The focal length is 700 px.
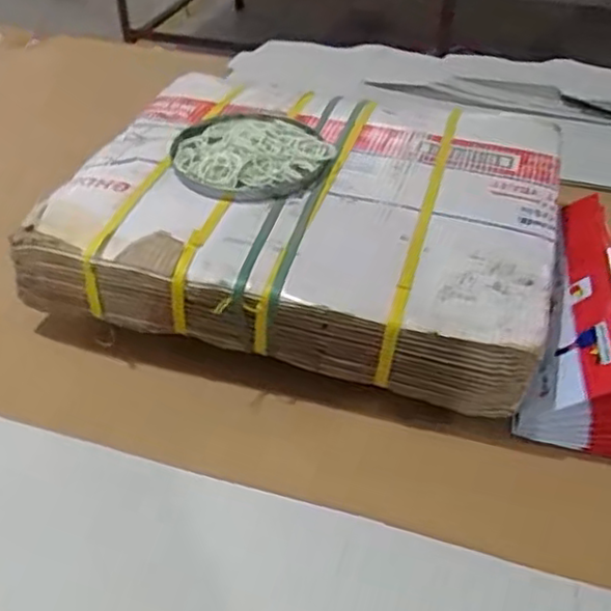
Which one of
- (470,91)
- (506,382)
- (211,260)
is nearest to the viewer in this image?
(506,382)

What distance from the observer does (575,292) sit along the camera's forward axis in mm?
693

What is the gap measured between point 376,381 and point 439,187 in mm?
226

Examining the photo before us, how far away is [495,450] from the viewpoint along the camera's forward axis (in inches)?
25.36

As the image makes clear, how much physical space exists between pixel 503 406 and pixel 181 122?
19.90 inches

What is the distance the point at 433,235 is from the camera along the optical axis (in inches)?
26.74

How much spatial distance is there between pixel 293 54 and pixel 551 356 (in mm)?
889

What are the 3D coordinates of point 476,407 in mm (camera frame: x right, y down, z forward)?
(155, 92, 632)

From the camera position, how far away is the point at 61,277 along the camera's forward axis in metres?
0.688

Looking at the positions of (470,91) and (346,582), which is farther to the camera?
(470,91)

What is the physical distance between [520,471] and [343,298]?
0.760 ft

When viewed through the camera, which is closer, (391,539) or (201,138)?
(391,539)

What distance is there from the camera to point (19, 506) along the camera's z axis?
539mm

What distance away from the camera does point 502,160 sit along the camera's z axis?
30.94 inches

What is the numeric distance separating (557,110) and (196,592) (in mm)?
932

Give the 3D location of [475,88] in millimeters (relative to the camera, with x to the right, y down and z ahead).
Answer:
(287, -366, 1201)

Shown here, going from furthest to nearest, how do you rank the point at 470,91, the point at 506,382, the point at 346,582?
the point at 470,91 → the point at 506,382 → the point at 346,582

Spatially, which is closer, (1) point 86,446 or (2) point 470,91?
(1) point 86,446

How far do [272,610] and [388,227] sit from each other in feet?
1.224

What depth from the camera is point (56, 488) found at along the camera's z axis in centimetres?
55.4

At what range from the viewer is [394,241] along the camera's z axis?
0.676 m

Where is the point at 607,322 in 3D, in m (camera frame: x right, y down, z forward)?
(0.270, 0.015, 0.628)

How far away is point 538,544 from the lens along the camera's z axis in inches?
25.87
